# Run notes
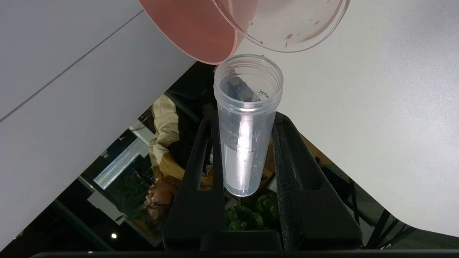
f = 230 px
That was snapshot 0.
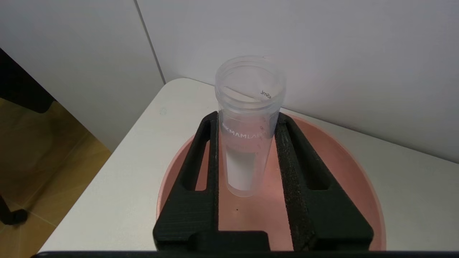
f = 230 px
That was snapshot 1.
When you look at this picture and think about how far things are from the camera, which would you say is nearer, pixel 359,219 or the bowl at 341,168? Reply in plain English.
Pixel 359,219 is closer to the camera.
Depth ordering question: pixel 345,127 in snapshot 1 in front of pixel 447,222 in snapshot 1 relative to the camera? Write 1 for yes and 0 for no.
0
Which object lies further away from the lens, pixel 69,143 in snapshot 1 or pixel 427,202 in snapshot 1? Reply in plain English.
pixel 69,143 in snapshot 1
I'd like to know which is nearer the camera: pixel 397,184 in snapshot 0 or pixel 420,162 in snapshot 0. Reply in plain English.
Pixel 420,162 in snapshot 0 is in front.
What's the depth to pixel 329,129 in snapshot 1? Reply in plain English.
Roughly 27.3 centimetres from the viewpoint.
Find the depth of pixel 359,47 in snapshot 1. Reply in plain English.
Approximately 18.9 centimetres.
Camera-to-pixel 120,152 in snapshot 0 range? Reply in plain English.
Estimated at 305.3 centimetres.
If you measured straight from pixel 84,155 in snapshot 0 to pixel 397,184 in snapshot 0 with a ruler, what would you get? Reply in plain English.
Straight line: 66.5 centimetres.
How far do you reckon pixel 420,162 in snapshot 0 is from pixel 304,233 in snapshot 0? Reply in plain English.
Estimated: 29.0 centimetres.
